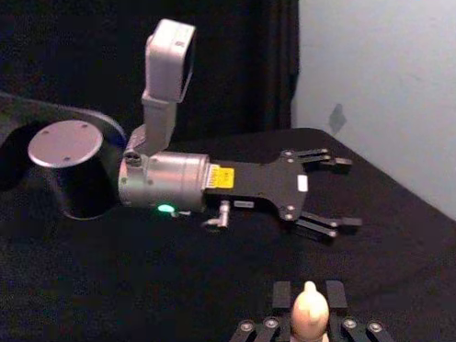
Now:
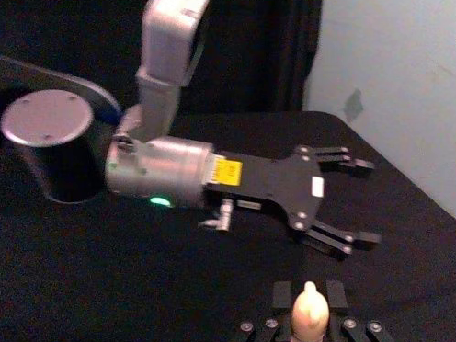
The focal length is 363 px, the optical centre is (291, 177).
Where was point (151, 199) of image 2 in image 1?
[159, 207]
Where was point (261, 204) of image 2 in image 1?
[254, 202]
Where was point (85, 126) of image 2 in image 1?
[98, 147]
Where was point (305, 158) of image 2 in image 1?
[290, 160]
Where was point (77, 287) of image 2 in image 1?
[96, 296]
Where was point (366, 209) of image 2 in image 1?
[354, 208]
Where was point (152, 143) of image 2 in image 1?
[155, 158]
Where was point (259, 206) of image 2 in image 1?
[252, 204]
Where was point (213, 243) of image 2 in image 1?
[216, 249]
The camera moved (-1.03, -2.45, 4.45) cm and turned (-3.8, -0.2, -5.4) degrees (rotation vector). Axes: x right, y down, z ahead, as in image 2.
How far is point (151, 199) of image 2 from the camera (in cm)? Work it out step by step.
Same point in image 1: (159, 207)
Lens distortion: small
With the camera's turn undone = (159, 207) rotated by (3.8, 0.2, 5.4) degrees = (160, 170)
Disparity in y = 170 - 199 = -29 px
Pixels from centre = 170 - 177 = -7 px
Depth = (focal length * move down - pixels from centre * move ahead) / disparity = (363 * (-2.45) - (-7) * 4.45) / (-29) = (-889.35 - (-31.15)) / (-29) = -858.2 / (-29) = 29.6 cm
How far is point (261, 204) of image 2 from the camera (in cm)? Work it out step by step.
Same point in image 1: (254, 202)
Lens distortion: small
With the camera's turn undone = (254, 202) rotated by (3.8, 0.2, 5.4) degrees = (254, 174)
Disparity in y = 174 - 204 = -30 px
Pixels from centre = 174 - 177 = -3 px
Depth = (focal length * move down - pixels from centre * move ahead) / disparity = (363 * (-2.45) - (-3) * 4.45) / (-30) = (-889.35 - (-13.35)) / (-30) = -876 / (-30) = 29.2 cm
